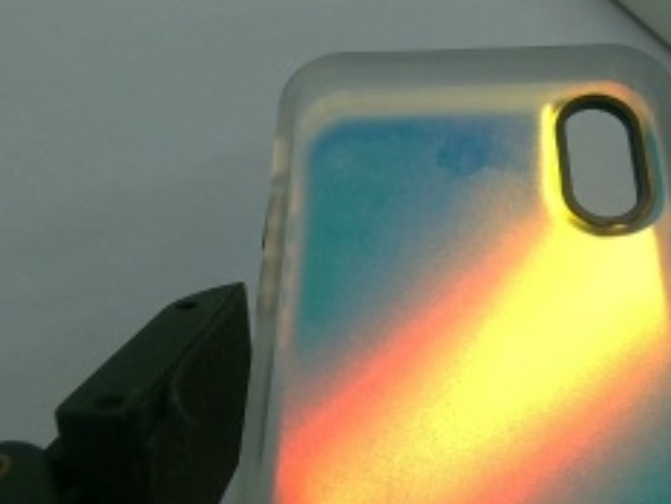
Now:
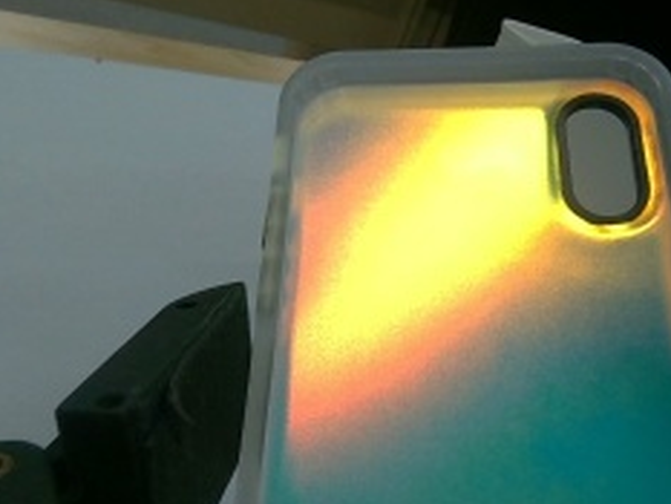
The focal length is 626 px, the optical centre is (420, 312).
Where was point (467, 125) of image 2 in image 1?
moved
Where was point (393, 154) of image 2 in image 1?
moved
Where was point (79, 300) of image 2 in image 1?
[249, 117]
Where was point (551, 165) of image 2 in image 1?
moved
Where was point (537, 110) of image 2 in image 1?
moved
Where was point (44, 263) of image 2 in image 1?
[202, 82]
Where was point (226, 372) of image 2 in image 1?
on the gripper
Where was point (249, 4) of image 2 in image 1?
out of view
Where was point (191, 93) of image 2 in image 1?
out of view
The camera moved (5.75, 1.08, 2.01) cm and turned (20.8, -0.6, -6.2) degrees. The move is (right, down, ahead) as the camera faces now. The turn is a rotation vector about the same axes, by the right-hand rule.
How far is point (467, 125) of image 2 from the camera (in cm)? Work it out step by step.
In image 1: it moved, so can't triangulate
Depth ≈ 9.9 cm
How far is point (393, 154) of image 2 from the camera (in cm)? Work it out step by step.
In image 1: it moved, so can't triangulate
Depth ≈ 9.8 cm
